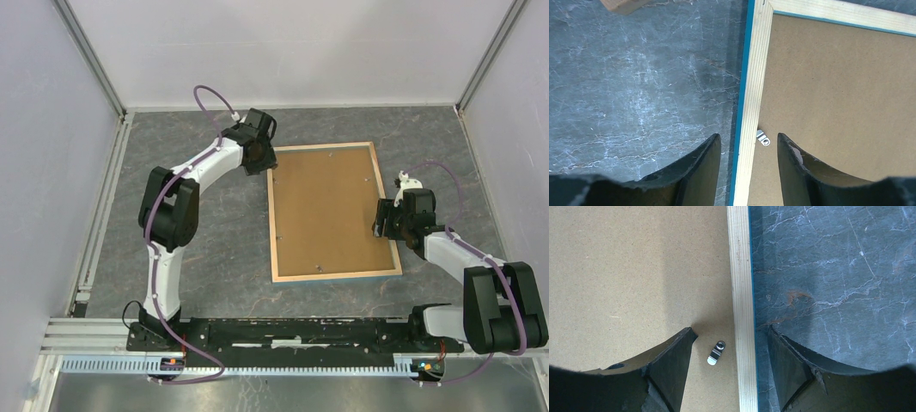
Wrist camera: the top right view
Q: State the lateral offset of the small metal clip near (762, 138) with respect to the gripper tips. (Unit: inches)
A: right 0.5
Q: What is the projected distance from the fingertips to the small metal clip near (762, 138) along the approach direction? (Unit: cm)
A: 2.5
